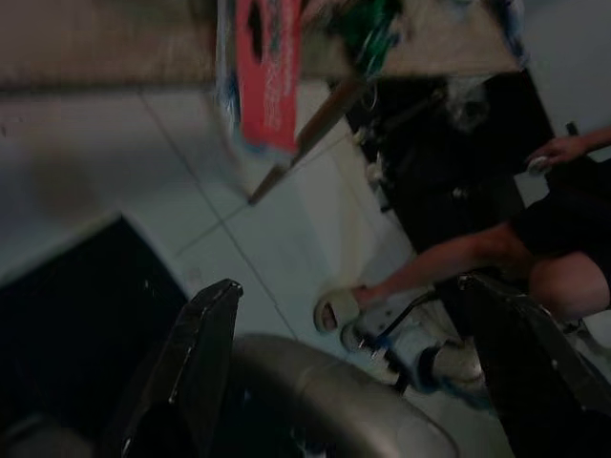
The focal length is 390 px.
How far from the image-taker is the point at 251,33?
0.645 feet

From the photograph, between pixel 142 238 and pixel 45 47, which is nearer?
pixel 45 47

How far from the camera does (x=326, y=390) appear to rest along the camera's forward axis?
38.8 centimetres

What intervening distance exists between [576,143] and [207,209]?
38.46 inches

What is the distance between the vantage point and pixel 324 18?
0.842ft

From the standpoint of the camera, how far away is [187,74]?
0.18 metres

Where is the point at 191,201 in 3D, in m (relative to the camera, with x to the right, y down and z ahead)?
(-0.310, -0.070, 1.025)

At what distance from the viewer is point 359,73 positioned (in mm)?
282

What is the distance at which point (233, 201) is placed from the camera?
3.674ft

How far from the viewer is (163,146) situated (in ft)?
3.33

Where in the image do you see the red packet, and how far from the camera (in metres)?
(268, 72), 0.207 metres

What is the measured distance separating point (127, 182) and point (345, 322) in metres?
0.75

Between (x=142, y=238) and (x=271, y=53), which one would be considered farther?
(x=142, y=238)

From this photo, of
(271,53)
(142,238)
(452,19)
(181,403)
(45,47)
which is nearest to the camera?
(181,403)

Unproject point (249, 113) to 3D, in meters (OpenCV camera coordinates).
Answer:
(-0.031, -0.060, 0.203)

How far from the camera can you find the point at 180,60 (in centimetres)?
18.2

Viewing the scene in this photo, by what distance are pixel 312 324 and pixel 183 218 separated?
0.50 meters

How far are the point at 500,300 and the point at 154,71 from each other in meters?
0.17
